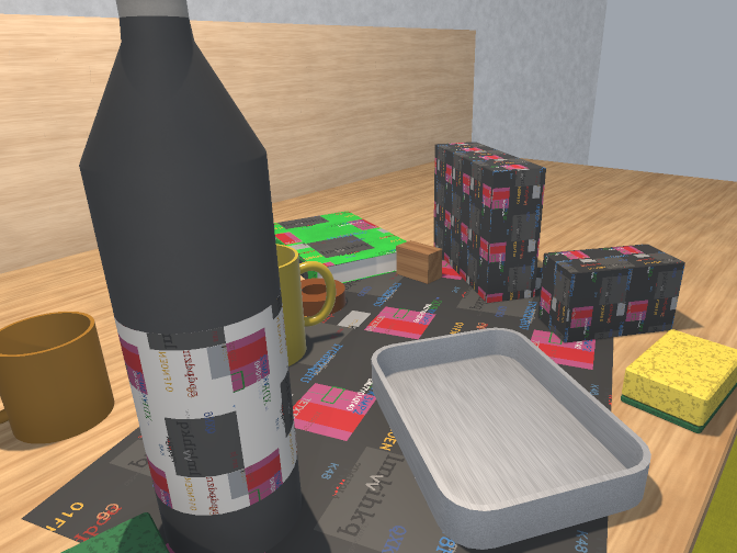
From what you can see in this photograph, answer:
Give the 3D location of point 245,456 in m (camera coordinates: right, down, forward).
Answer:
(-0.068, 0.099, 0.302)

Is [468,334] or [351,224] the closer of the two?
[468,334]

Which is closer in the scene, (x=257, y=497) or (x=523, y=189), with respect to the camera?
(x=257, y=497)

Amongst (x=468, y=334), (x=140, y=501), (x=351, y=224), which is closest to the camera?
(x=140, y=501)

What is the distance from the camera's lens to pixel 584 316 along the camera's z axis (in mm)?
542

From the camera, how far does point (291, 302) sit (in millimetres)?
513

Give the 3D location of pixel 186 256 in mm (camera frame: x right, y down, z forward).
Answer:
(-83, -9, 252)

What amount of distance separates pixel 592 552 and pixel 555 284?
29.0 centimetres

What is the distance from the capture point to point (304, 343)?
54.8 cm

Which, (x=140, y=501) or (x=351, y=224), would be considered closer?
(x=140, y=501)

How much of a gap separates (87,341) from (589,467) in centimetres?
39.3

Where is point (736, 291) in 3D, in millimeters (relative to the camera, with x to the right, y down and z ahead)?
(454, 18, 654)

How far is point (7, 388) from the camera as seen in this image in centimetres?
42.0

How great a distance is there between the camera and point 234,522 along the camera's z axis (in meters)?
0.314

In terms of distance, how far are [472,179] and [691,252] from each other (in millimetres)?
383

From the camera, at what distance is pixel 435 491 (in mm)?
339

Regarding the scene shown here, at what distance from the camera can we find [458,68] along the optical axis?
1.491 m

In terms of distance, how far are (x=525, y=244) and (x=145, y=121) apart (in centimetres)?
47.9

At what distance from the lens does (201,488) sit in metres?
0.302

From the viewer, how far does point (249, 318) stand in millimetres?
279

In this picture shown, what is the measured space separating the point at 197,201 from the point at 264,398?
11.6 cm

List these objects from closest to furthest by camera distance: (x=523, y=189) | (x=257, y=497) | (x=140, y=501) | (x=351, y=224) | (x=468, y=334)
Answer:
(x=257, y=497) < (x=140, y=501) < (x=468, y=334) < (x=523, y=189) < (x=351, y=224)

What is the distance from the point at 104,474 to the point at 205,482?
147 millimetres
